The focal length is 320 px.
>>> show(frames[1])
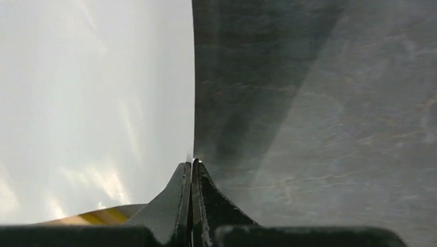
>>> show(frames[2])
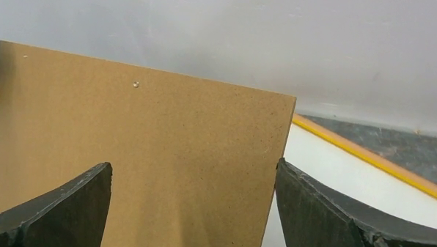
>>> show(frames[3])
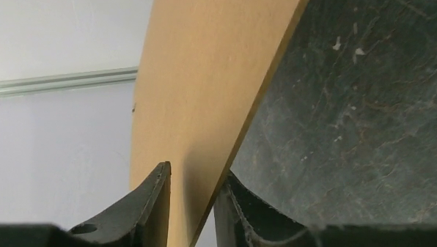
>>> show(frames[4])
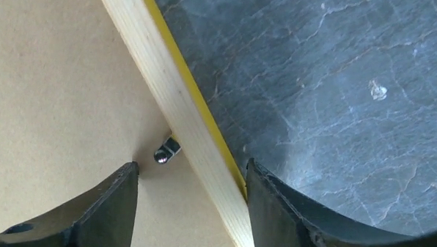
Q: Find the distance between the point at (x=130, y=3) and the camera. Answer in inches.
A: 4.8
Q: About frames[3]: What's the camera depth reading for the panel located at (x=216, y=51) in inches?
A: 5.6
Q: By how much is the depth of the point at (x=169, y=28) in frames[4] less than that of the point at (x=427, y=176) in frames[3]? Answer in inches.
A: 2.3
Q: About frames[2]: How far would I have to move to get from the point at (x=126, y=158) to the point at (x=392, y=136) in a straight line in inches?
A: 19.4
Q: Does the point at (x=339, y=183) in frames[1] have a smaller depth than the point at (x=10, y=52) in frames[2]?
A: Yes.
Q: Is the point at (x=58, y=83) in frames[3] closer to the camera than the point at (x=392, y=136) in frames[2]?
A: No.
